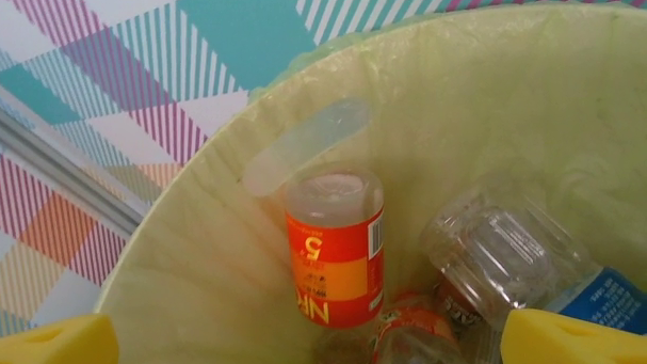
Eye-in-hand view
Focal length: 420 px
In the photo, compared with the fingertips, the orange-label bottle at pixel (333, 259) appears higher.
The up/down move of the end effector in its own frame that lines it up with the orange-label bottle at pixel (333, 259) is 7 cm down.
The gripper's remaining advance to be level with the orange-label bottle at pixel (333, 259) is 12 cm.
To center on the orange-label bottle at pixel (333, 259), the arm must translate right.
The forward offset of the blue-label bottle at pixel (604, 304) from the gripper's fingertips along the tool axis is 8 cm.
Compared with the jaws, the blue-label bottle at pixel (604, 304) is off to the right.
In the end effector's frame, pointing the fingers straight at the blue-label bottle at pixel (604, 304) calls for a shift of 14 cm right and 6 cm down.
